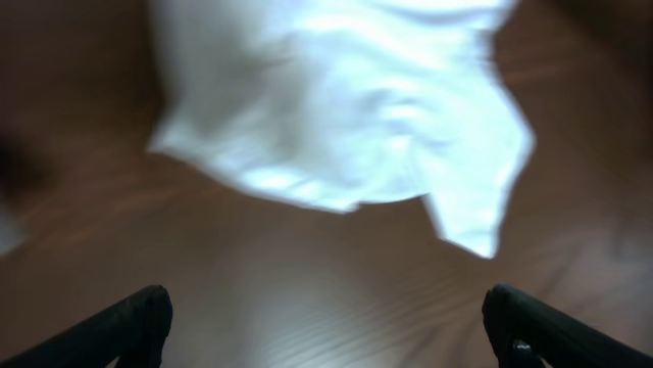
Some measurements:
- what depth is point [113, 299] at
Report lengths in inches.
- In this image, the depth of point [113, 299] is roughly 9.0 inches.
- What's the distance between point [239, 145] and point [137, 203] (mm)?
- The direct distance between point [239, 145] and point [137, 203] works out to 85 millimeters.
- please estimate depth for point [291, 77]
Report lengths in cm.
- Point [291, 77] lies at roughly 27.9 centimeters from the camera.
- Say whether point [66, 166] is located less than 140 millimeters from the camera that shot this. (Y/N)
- N.
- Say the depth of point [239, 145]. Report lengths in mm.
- The z-distance from the camera to point [239, 145] is 262 millimeters.
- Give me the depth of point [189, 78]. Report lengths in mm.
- The estimated depth of point [189, 78] from the camera is 255 millimeters.
